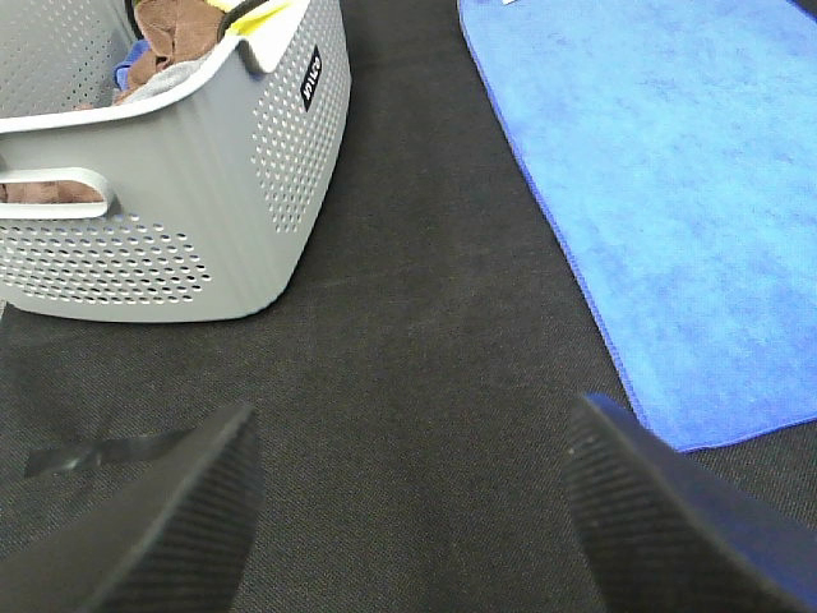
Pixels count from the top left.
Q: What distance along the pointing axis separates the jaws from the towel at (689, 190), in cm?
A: 37.7cm.
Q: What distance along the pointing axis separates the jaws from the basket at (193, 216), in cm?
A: 25.3cm.
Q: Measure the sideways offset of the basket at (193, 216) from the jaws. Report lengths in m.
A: 0.119m left.
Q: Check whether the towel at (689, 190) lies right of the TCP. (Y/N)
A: Y.
